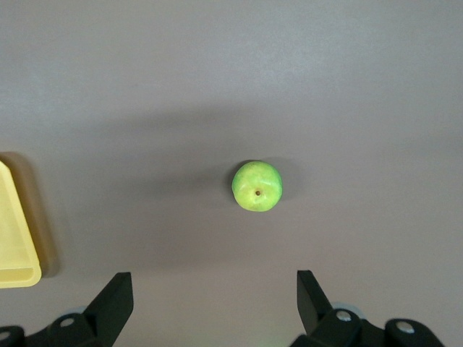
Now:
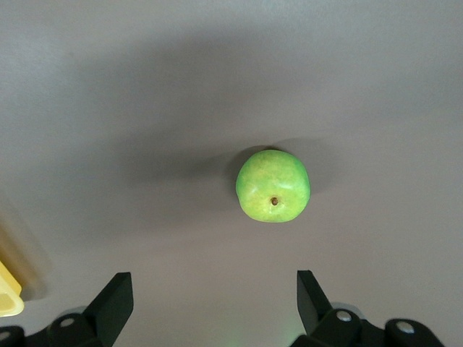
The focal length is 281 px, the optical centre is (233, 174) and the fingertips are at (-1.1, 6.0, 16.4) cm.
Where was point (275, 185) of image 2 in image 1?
[259, 180]
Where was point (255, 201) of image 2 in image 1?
[245, 190]
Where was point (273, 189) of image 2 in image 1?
[258, 182]
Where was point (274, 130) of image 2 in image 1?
[260, 149]
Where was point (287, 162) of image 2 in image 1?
[268, 167]
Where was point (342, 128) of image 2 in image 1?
[305, 152]
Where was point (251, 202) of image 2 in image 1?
[242, 191]
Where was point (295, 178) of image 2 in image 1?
[273, 178]
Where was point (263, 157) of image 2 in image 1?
[252, 163]
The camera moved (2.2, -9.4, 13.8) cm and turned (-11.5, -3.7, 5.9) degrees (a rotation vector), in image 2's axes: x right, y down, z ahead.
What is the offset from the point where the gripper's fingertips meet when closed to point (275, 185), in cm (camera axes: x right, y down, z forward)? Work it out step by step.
In image 1: (259, 180)
Lens distortion: small
With the camera's turn undone = (259, 180) rotated by (11.5, 3.7, -5.9) degrees = (276, 119)
Shift in y = 119 − 185 = -66 px
Pixels from centre = 119 − 174 = -55 px
Depth = (focal length × move down − pixels from centre × move ahead) / shift = (281 × (-9.4) − (-55) × 13.8) / (-66) = (-2641.4 − (-759)) / (-66) = -1882.4 / (-66) = 28.5 cm
Right of the camera = (x − centre x) × depth / focal length = (275 − 233) × 28.5 / 281 = 4.3 cm
Down from the camera = (y − centre y) × depth / focal length = (185 − 174) × 28.5 / 281 = 1.1 cm
From the fingertips = (right, down, depth) − fingertips = (4.3, 1.1, 28.5) − (-1.1, 6.0, 16.4) = (5.4, -4.9, 12.1) cm
Between the fingers? no
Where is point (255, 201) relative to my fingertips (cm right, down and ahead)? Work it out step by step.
In image 1: (245, 190)
Lens distortion: small
With the camera's turn undone = (245, 190) rotated by (11.5, 3.7, -5.9) degrees = (262, 131)
Shift in y = 131 − 201 = -70 px
Pixels from centre = 131 − 174 = -43 px
Depth = (focal length × move down − pixels from centre × move ahead) / shift = (281 × (-9.4) − (-43) × 13.8) / (-70) = (-2641.4 − (-593.4)) / (-70) = -2048 / (-70) = 29.3 cm
Right of the camera = (x − centre x) × depth / focal length = (255 − 233) × 29.3 / 281 = 2.3 cm
Down from the camera = (y − centre y) × depth / focal length = (201 − 174) × 29.3 / 281 = 2.8 cm
From the fingertips = (right, down, depth) − fingertips = (2.3, 2.8, 29.3) − (-1.1, 6.0, 16.4) = (3.4, -3.2, 12.9) cm
Between the fingers? no
